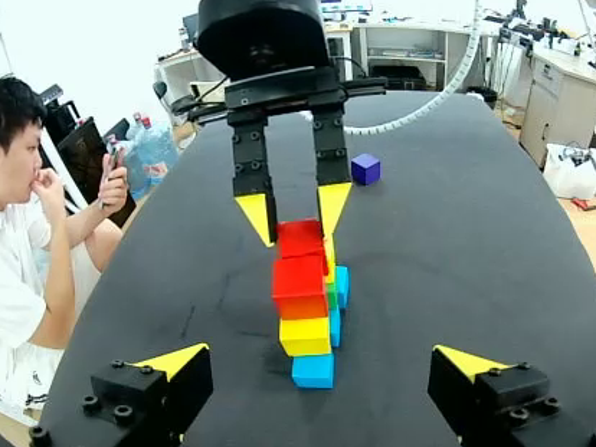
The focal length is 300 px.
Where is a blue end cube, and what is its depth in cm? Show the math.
Pixel: (313, 370)
Opposite edges: (292, 371), (333, 371)
Apparent size = 333 − 292 = 41 px
Real size ≈ 3.2 cm
Distance = focal length × real size / apparent size = 300 × 3.2 / 41 = 23.4 cm
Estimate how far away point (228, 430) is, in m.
0.219
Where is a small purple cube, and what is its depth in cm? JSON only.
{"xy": [364, 167], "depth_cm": 40.6}
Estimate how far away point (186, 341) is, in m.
0.284
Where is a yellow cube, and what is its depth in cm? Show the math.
Pixel: (303, 337)
Opposite edges: (279, 338), (328, 335)
Apparent size = √((328 − 279)² + (338 − 335)²) = 49 px
Real size ≈ 3.1 cm
Distance = focal length × real size / apparent size = 300 × 3.1 / 49 = 19.0 cm
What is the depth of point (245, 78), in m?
0.179
